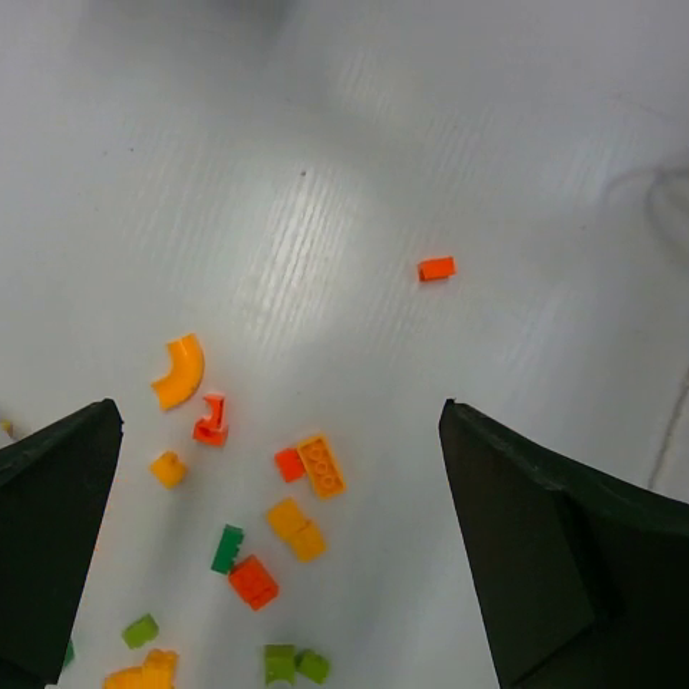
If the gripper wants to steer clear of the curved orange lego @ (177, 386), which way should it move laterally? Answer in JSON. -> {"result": "right"}
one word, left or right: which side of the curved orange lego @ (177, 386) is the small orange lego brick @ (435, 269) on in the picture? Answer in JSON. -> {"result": "right"}
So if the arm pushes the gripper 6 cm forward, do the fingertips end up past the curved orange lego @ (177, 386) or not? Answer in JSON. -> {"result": false}
